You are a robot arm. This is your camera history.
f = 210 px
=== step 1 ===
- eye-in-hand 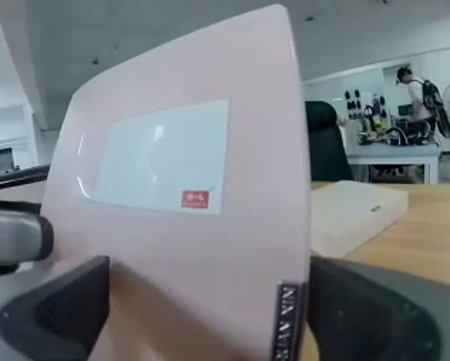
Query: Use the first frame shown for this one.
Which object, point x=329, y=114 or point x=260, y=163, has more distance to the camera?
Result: point x=329, y=114
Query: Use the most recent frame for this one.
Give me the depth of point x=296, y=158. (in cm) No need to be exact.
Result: 7 cm
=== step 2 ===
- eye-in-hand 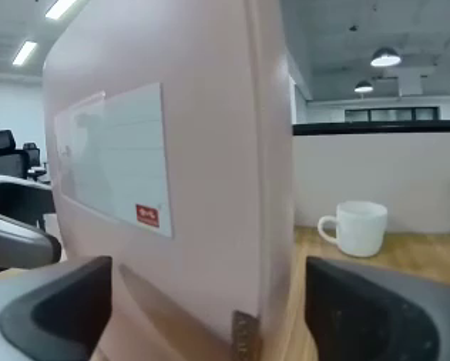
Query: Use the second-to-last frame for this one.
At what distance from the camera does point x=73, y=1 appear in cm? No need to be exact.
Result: 209 cm
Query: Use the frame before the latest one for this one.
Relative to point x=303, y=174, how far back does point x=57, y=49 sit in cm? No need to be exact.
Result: 292 cm
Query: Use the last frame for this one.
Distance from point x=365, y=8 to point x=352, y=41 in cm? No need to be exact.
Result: 116 cm
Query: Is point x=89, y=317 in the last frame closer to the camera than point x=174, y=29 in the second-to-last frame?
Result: yes
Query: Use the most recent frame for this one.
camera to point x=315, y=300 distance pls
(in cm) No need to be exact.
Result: 8 cm
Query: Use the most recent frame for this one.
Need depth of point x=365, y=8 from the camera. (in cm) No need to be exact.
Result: 282 cm
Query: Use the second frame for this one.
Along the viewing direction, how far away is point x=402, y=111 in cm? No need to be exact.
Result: 470 cm
